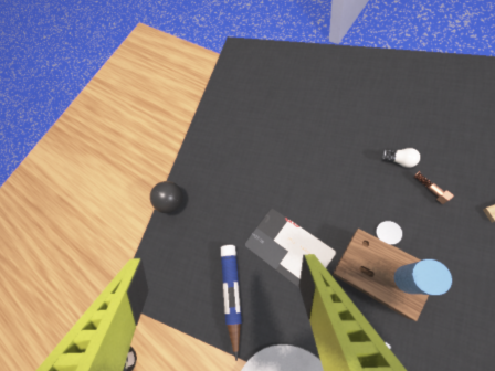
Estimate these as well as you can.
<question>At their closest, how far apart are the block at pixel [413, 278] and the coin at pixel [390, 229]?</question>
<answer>0.5 cm</answer>
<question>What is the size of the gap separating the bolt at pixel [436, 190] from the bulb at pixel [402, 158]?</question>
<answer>0.8 cm</answer>
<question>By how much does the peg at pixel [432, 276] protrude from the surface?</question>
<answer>5.1 cm</answer>
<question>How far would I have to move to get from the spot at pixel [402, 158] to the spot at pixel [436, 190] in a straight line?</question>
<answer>4.6 cm</answer>
